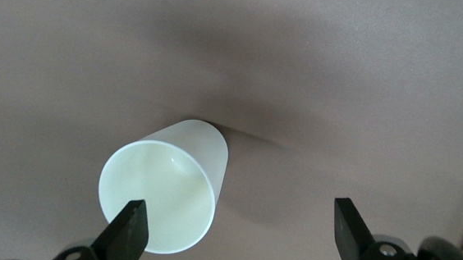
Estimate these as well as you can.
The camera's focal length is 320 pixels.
How far past the fingertips, in the pointing direction, is the cup?
(a) 0.274 metres
(b) 0.118 metres
(c) 0.179 metres
(d) 0.077 metres
d
Side offset from my fingertips to the cup?
(a) 0.062 metres to the left
(b) 0.062 metres to the right
a
